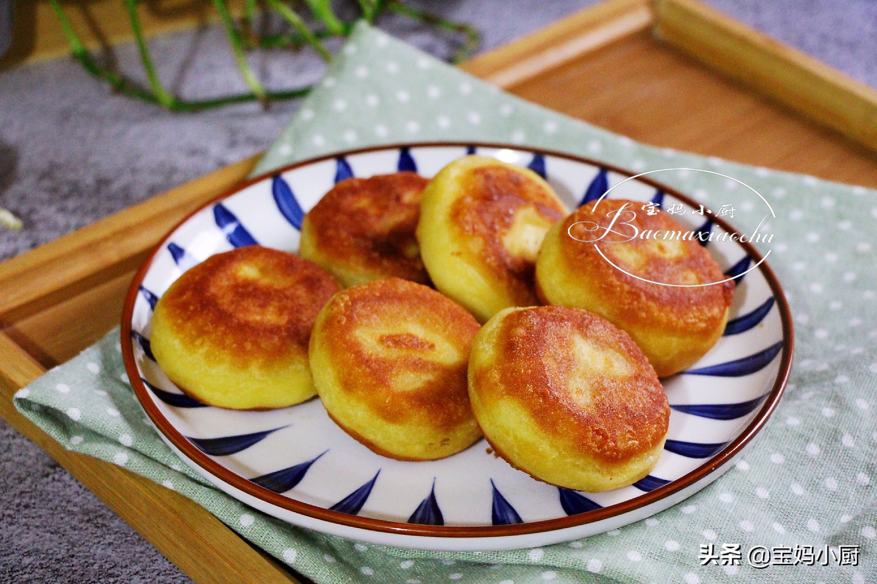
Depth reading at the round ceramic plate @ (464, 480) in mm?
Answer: 381mm.
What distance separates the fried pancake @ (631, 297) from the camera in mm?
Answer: 393mm.
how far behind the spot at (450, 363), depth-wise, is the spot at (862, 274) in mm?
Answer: 78mm.
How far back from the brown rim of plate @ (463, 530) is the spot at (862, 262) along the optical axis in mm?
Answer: 119mm.
